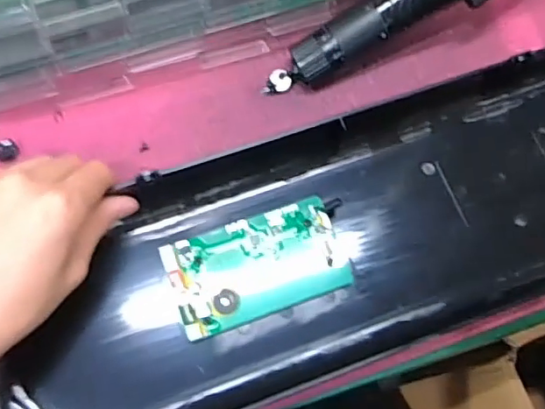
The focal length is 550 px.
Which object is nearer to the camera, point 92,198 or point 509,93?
point 92,198

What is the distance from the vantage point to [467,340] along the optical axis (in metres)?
0.349

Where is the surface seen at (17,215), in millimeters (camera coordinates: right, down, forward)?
(-121, 5, 261)

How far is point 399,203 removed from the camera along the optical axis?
36.3 centimetres

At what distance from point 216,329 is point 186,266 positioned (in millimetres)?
43

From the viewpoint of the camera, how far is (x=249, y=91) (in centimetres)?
39.2

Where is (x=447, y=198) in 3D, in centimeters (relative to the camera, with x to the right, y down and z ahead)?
(11.6, -0.4, 36.8)

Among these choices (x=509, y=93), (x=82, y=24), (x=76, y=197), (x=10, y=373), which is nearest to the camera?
(x=76, y=197)

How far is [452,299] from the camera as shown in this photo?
346 millimetres

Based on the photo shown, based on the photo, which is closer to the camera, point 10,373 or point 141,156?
point 10,373

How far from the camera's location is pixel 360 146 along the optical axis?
0.376 metres

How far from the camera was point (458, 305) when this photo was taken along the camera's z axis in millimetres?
345

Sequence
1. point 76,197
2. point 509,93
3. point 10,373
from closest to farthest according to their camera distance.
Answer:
1. point 76,197
2. point 10,373
3. point 509,93

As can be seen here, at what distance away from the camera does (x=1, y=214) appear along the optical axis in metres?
0.263

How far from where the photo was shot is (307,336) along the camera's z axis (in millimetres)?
336

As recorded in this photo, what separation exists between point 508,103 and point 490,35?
61mm

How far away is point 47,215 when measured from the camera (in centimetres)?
26.4

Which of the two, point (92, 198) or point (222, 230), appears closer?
point (92, 198)

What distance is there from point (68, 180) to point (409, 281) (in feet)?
0.689

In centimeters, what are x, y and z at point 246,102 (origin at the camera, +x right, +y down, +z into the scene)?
(-1.8, -7.2, 38.9)

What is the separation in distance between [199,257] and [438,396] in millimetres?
422

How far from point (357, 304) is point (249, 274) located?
0.229ft
